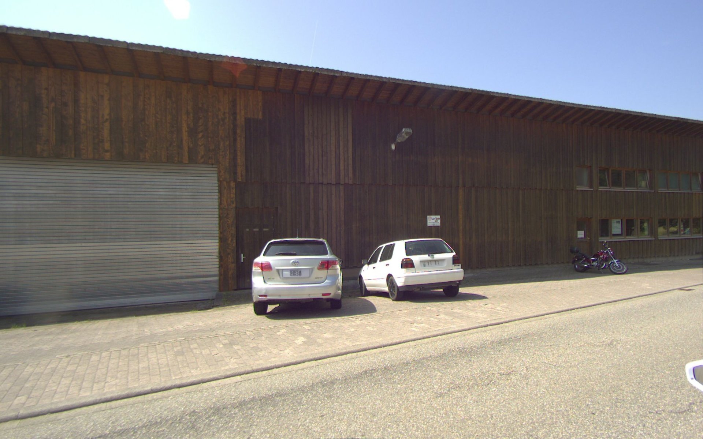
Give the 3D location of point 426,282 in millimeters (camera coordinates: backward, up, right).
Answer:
(-7985, -1277, 1600)

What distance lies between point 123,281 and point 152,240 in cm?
141

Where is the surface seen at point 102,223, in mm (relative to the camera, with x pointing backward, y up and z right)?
(-10838, -40, -7561)

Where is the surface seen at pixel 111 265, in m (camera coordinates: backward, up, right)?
(-10.89, -1.26, -7.32)

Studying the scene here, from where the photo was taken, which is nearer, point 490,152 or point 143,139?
point 143,139

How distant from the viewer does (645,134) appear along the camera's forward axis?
1885cm

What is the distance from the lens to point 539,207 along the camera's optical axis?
1640 cm

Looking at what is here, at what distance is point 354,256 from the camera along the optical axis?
1322 cm

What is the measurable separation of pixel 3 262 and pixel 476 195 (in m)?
15.9

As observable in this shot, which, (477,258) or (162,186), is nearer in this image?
(162,186)

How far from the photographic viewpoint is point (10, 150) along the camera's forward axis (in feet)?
32.2

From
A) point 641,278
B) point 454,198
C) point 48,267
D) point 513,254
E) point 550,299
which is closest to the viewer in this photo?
point 550,299

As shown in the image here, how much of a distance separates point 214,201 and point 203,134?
2066mm

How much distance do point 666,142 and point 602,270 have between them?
400 inches

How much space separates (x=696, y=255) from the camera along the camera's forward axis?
20102mm

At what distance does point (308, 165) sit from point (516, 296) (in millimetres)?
7766

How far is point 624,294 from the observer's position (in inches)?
347

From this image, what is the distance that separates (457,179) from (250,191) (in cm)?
822

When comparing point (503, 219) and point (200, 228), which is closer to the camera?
point (200, 228)

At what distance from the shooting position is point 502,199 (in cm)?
1564

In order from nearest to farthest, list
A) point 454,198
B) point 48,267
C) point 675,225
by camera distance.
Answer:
point 48,267 < point 454,198 < point 675,225

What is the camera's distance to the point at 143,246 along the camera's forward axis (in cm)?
1121

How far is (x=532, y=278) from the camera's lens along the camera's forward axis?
1245 cm
